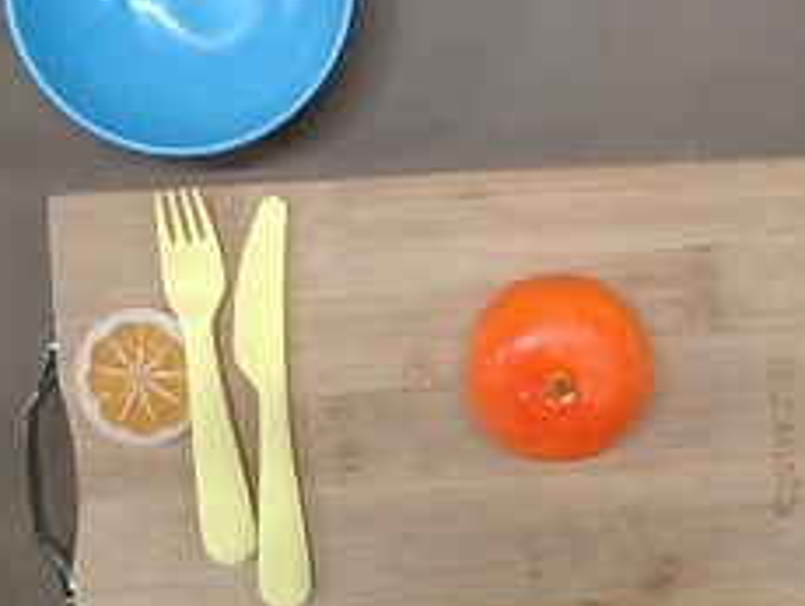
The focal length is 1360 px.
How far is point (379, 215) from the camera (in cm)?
57.3
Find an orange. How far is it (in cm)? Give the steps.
Position in the image: (558, 362)
Edge pixels: (561, 274), (561, 460)
Span in pixels = 460 - 274 = 186 px
Real span ~ 7.3 cm
Distance = focal length * real span / span in pixels = 1360 * 7.3 / 186 = 53.4 cm
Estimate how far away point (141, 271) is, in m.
0.567
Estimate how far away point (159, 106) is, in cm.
55.5
